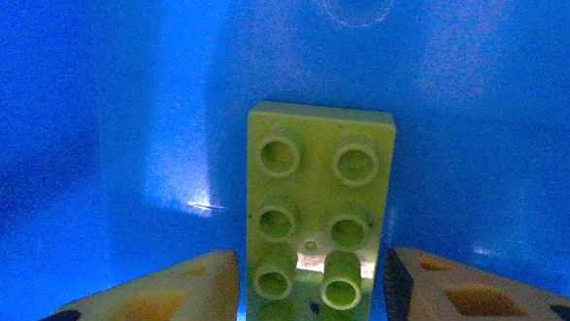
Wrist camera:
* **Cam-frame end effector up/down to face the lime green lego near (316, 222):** Up.
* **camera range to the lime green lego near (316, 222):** 3.4 in.
